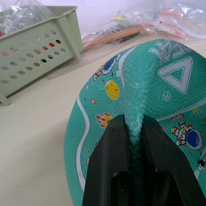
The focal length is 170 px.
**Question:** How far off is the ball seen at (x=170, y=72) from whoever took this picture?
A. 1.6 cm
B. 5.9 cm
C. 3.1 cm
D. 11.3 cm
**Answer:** D. 11.3 cm

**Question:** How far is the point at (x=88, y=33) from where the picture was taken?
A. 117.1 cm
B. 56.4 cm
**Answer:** B. 56.4 cm

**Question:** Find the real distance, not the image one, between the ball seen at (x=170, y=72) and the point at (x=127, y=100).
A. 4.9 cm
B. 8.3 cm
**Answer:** A. 4.9 cm

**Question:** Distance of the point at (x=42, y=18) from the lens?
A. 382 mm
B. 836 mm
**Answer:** A. 382 mm

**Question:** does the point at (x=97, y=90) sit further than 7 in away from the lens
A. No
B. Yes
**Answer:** A. No

